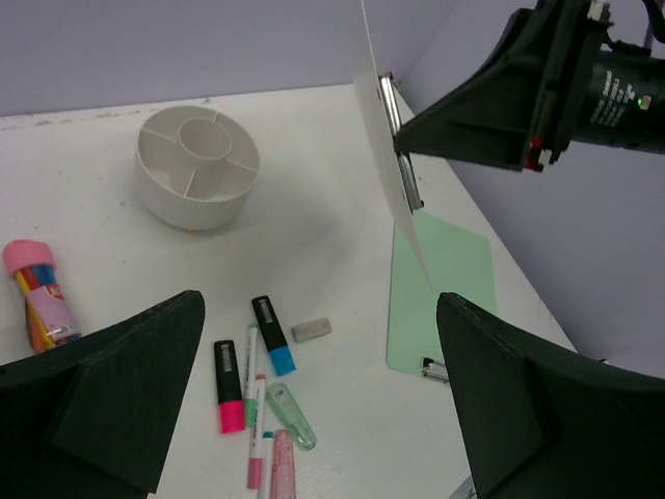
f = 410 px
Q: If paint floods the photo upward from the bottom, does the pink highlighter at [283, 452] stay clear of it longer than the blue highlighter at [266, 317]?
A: No.
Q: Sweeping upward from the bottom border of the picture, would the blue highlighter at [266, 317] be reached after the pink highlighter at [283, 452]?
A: Yes.
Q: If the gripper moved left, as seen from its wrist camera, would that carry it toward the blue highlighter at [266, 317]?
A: Yes.
